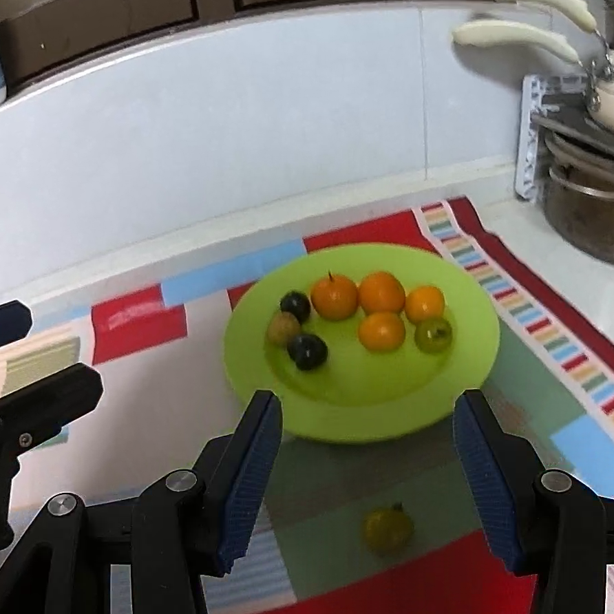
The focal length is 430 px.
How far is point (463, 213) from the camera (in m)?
0.474
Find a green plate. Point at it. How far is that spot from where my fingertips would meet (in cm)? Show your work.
Where the fingertips would meet: pixel (371, 402), depth ~ 12.9 cm
Green plate: pixel (363, 397), depth ~ 29.7 cm
Forward = object depth - fingertip depth = 29.7 - 12.9 = 16.8 cm
Right of the fingertips ~ -0.5 cm
Down from the fingertips ~ 4.4 cm
Total distance = sqrt(forward**2 + right**2 + down**2) = sqrt(16.8**2 + (-0.5)**2 + 4.4**2) = 17.4 cm
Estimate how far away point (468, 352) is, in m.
0.308
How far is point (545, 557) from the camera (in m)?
0.061
